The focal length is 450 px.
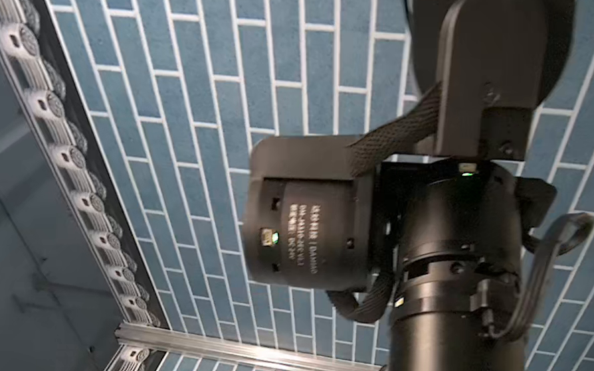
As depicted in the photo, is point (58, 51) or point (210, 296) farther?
point (210, 296)

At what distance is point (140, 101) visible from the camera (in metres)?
0.659

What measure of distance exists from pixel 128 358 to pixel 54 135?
0.417m

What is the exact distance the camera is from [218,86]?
61.9 centimetres

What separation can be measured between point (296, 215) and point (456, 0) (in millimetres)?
97

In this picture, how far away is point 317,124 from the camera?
0.605 m

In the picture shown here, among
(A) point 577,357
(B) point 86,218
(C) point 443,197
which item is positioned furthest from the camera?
(B) point 86,218

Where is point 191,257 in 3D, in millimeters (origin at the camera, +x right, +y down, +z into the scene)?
(-179, 123, 784)

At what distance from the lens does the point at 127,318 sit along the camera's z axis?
91.7cm

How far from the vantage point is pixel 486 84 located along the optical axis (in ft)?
0.544

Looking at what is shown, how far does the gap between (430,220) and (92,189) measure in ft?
2.253

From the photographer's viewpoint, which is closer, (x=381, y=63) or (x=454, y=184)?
(x=454, y=184)

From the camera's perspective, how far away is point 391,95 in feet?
1.843

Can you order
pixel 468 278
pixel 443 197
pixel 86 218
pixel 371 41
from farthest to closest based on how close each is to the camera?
pixel 86 218 → pixel 371 41 → pixel 443 197 → pixel 468 278

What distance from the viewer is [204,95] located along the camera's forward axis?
0.629 metres

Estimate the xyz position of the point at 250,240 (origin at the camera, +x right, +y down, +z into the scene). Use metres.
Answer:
(-0.020, 0.024, 0.199)

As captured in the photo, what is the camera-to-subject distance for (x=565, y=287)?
0.621m

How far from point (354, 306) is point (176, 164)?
0.528 metres

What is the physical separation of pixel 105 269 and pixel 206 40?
0.474 metres

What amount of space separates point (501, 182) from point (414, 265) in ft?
0.166

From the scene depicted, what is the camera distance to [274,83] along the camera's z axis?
0.595 m

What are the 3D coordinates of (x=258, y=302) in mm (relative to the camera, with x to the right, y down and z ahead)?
(-70, 204, 800)

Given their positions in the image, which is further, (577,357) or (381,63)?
(577,357)
